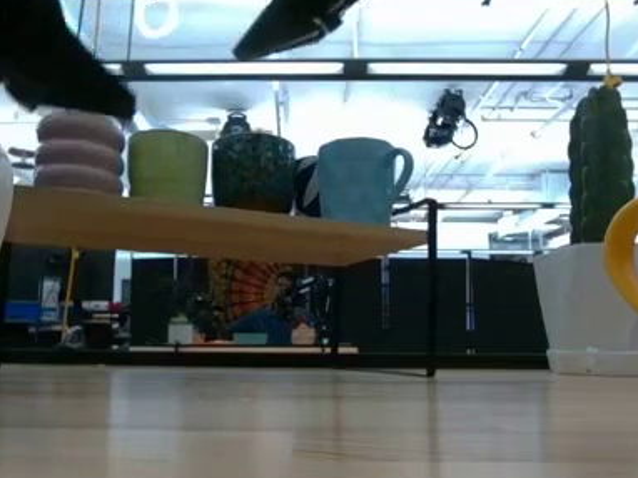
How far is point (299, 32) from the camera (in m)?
0.470
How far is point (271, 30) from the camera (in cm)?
47.6
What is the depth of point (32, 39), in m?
0.328
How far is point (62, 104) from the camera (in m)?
0.379
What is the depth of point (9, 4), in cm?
30.4
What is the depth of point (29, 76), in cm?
32.7
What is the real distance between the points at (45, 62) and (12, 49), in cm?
2.0
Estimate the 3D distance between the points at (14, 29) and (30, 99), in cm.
8.0
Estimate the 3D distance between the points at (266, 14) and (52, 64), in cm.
21.1
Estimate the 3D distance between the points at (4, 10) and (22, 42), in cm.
1.9
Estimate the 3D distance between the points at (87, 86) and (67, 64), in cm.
1.6
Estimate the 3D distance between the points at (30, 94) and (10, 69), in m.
0.057
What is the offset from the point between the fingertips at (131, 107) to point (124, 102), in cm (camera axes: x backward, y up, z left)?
1.9, -0.3, -0.1
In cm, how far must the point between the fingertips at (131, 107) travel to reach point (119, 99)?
2.1
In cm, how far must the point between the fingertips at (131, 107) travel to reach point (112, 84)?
2.6
